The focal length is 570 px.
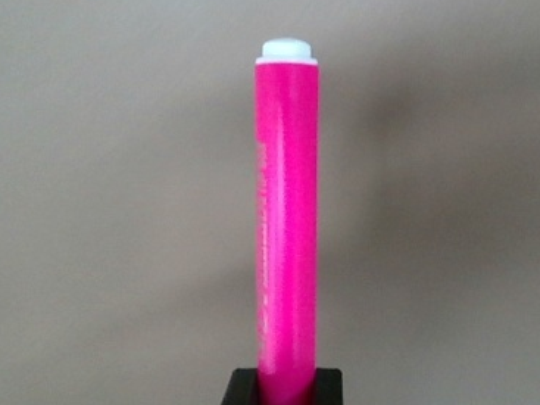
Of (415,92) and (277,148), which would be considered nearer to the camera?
(277,148)

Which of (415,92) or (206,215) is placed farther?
(206,215)

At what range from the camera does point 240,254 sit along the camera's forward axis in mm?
257

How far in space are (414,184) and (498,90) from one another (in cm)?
5.1

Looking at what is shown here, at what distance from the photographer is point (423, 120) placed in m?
0.227

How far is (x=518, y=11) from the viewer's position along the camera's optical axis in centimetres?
20.8

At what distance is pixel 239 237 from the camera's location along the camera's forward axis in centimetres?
25.5

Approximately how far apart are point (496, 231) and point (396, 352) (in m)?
0.074

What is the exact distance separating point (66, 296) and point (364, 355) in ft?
0.465

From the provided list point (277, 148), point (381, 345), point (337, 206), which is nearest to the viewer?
point (277, 148)

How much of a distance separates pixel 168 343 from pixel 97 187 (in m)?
0.082

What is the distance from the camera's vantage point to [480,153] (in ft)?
0.750

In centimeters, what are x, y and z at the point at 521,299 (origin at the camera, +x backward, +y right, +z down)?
(-24.9, 11.3, 4.4)

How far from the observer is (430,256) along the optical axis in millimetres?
247

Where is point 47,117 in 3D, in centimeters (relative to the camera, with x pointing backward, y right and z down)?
(-24.6, -9.2, -3.6)

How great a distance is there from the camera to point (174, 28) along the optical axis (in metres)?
0.227

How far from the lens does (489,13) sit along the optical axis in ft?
0.689
